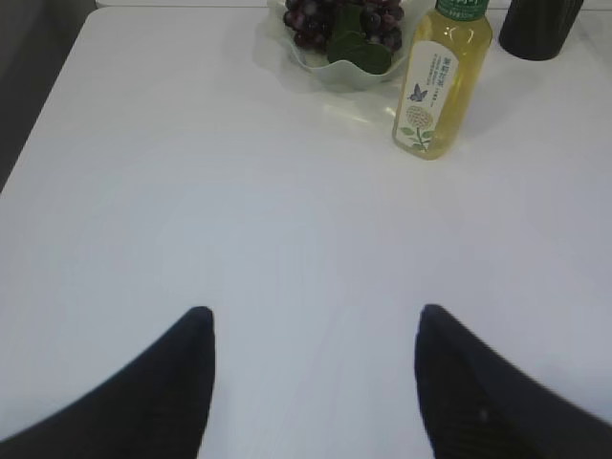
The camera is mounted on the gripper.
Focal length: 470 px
Operator: The bottle at column 453, row 35, left of the hand or right of it?
Robot: right
Operator: Quick one: in the hand's frame, is the bottle at column 453, row 35 up or down from the tool line, and how far (centimeters)?
Robot: 7.0 up
Operator: Would a 10 centimeters advance of the TCP along its approach vector fall short of the bottle at column 453, row 35? Reply YES or NO.
Robot: YES
